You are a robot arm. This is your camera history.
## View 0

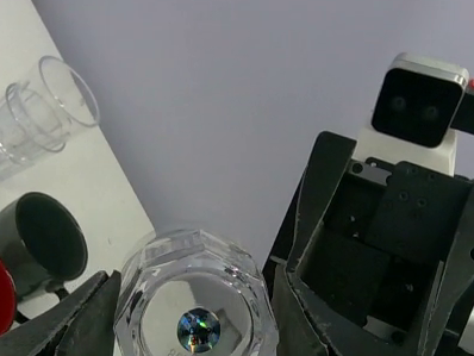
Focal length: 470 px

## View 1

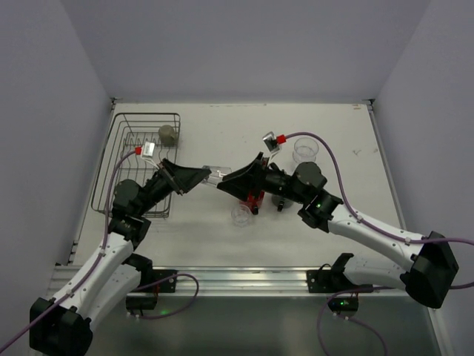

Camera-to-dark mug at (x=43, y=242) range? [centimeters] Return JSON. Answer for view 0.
{"value_cm": 42.1}
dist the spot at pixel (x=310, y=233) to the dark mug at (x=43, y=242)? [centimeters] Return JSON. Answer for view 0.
{"value_cm": 29.6}
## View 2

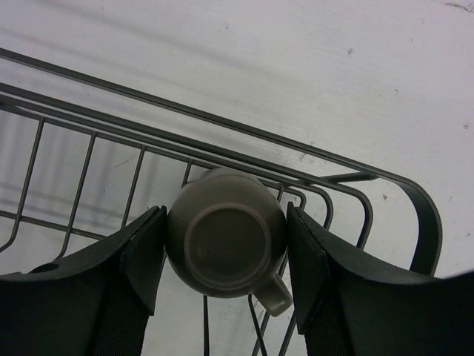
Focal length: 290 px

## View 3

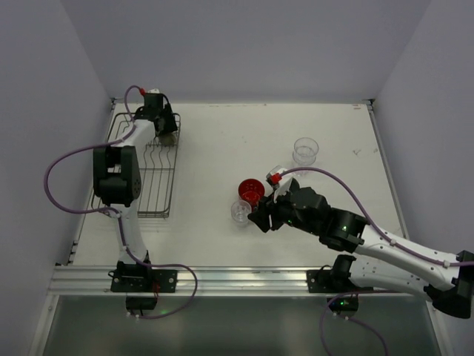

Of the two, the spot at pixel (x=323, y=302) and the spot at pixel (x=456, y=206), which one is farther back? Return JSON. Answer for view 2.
{"value": "spot at pixel (x=456, y=206)"}
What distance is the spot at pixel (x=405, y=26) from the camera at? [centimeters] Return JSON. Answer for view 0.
{"value_cm": 76.6}
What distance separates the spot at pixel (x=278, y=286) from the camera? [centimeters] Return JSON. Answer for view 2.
{"value_cm": 14.0}
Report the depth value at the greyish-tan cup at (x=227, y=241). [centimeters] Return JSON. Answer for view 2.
{"value_cm": 12.6}
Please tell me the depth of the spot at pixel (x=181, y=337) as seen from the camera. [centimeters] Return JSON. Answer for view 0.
{"value_cm": 12.4}
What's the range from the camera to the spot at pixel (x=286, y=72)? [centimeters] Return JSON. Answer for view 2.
{"value_cm": 20.0}
